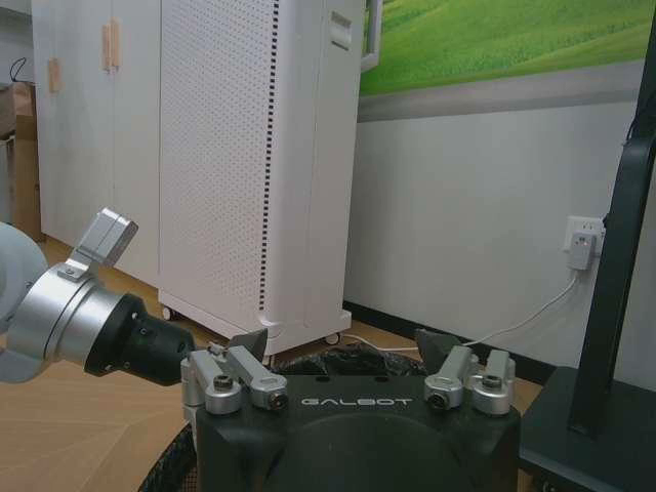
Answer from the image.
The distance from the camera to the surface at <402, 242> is 128 centimetres.
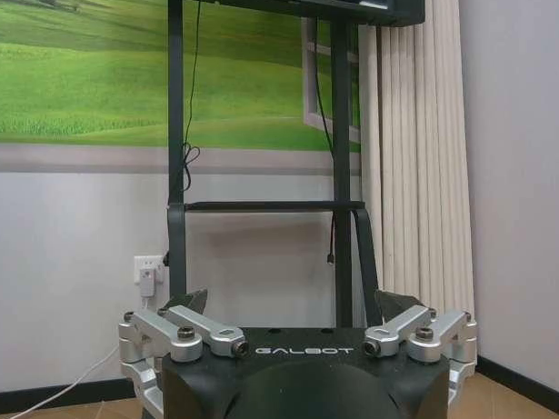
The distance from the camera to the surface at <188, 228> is 112 centimetres.
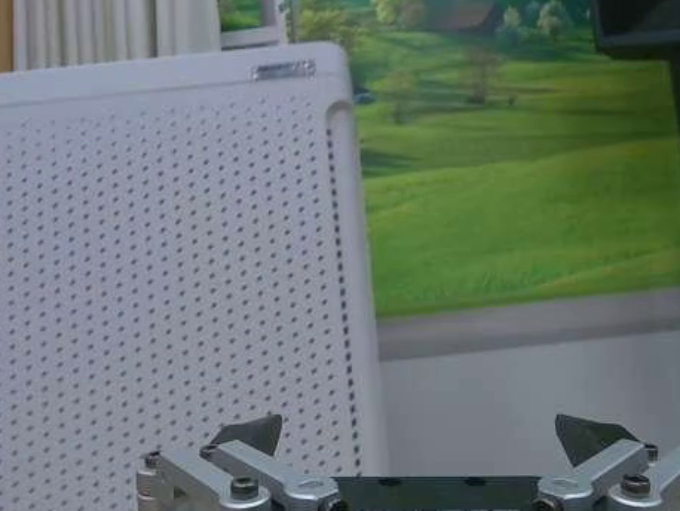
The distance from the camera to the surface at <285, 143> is 66 centimetres.
